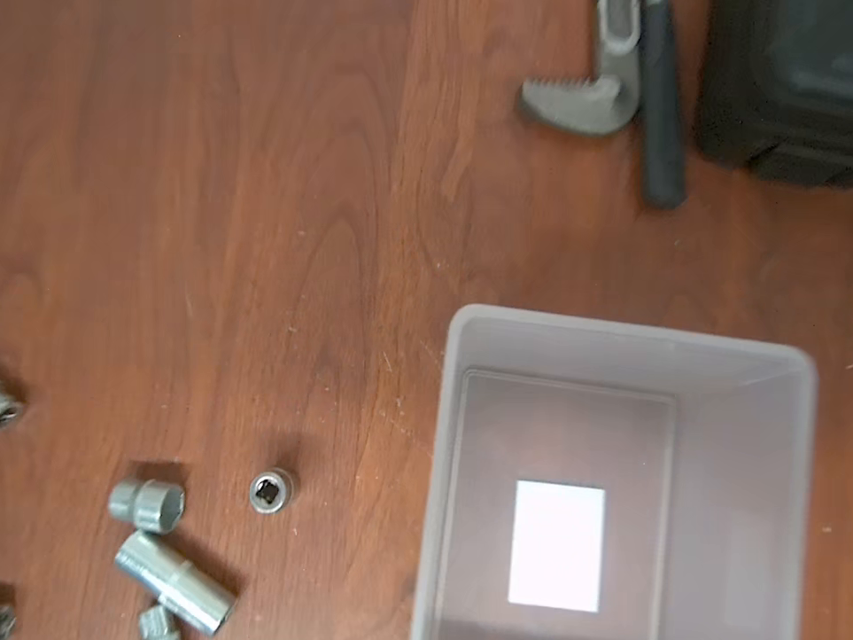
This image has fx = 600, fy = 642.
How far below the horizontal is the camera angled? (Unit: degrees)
~78 degrees

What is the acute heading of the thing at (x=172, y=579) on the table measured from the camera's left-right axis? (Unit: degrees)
~35 degrees

